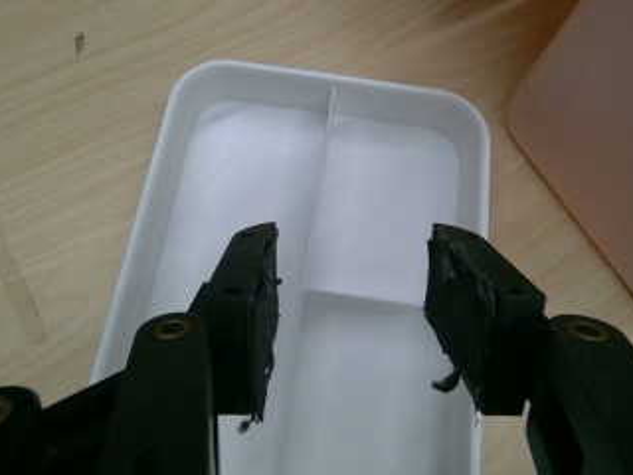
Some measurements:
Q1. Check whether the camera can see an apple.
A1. no

Q2. Measure how much further back the spot at pixel (400, 26) is relative to the spot at pixel (323, 242). Give it in mm. A rough figure will do. Leave out the unit.
A2. 41

Q3. What's the z-distance of the white tray at (196, 90) from the camera? Give it in mm. A rough figure will do. Leave out the unit.
A3. 226

Q4. What's the spatial distance between the spot at pixel (34, 212) and the spot at pixel (210, 135)? Give it in mm. A rough figure will do. Leave out the unit.
A4. 99

